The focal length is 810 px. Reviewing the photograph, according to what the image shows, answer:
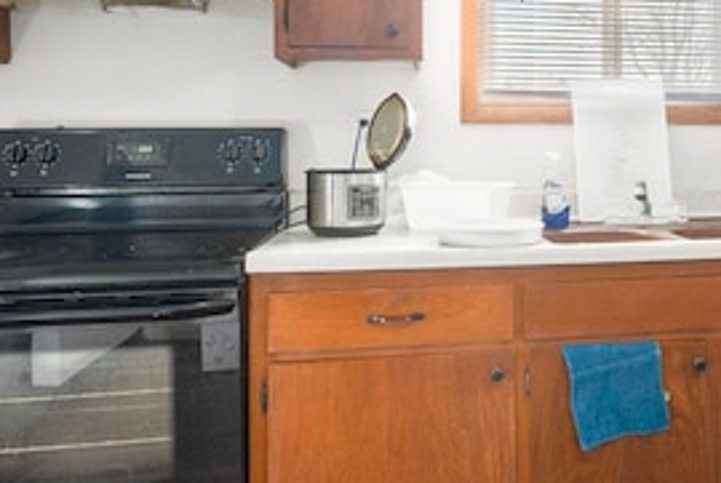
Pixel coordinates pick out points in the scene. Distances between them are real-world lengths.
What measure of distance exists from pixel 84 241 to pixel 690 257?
157 cm

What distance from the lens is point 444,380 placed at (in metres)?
1.96

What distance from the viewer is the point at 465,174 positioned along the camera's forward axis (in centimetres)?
263

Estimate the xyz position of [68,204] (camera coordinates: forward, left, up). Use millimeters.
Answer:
(2463, 794, 117)

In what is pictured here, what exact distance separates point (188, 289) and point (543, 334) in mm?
824

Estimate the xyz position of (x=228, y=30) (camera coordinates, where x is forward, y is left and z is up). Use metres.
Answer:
(2.55, 0.39, 0.65)

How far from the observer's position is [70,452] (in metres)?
1.91

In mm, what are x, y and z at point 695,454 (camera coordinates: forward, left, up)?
(1987, -854, -544)

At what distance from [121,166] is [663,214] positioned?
1.64 meters

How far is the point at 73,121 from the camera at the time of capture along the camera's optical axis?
259cm

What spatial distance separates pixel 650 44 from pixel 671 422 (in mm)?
1354

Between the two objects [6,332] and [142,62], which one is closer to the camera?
[6,332]

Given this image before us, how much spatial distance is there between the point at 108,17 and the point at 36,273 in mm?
1028

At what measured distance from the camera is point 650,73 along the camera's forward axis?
2.66 meters

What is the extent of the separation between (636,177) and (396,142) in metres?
0.83

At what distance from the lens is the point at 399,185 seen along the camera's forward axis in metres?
2.33

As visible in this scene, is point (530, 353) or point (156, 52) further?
point (156, 52)

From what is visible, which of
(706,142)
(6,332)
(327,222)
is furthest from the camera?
(706,142)

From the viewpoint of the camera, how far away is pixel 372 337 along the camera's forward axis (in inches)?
76.7

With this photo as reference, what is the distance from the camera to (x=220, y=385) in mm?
1894

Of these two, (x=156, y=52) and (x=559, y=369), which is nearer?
(x=559, y=369)

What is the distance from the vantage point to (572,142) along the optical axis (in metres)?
2.59

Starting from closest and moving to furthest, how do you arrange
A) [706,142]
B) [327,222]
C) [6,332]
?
[6,332] → [327,222] → [706,142]
